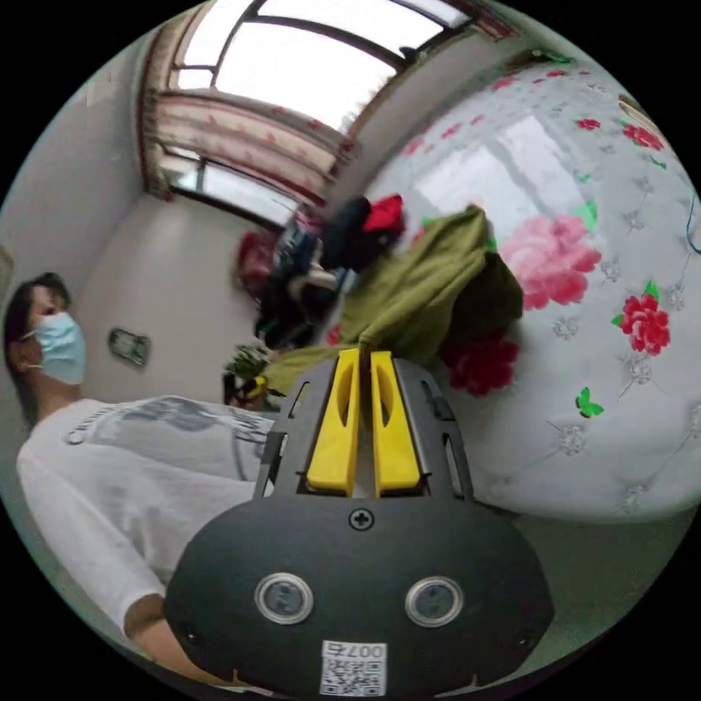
The z-distance from the camera to point (335, 324) is 39.6 inches.
In this photo, of point (476, 387) and point (233, 328), the more distant one is point (233, 328).
Point (349, 229) is more remote from the camera than point (504, 339) by 17.6 inches.
The depth of point (162, 350) is 67.0 inches.
Seen from the camera, point (509, 386) lies at a depth of 10.3 inches.
Measured point to point, point (162, 350) and point (349, 229) are 88.2 inches apart.
